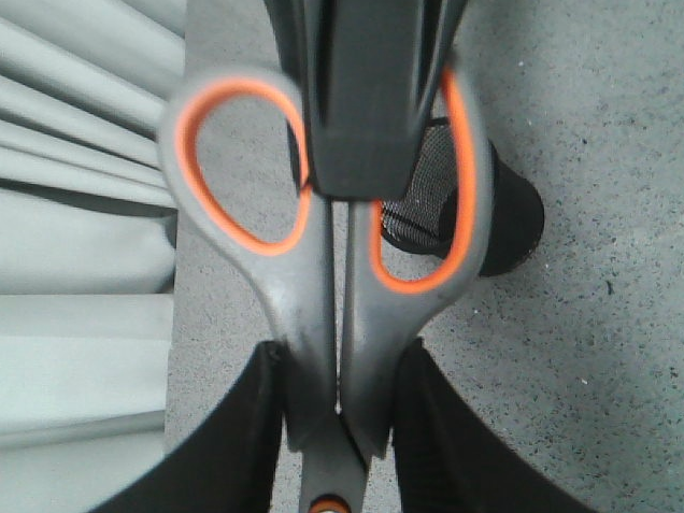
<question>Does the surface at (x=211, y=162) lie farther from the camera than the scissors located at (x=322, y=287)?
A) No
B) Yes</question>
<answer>B</answer>
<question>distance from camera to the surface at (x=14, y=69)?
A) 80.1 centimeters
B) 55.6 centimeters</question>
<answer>B</answer>
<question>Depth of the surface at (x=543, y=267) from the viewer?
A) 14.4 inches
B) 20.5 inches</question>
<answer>A</answer>
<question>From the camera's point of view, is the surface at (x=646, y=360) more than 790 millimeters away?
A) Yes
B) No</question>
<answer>B</answer>
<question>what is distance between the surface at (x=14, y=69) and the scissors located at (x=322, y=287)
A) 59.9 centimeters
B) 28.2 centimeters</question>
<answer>A</answer>
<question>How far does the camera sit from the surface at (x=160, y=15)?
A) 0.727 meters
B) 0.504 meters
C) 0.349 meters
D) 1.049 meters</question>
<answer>A</answer>
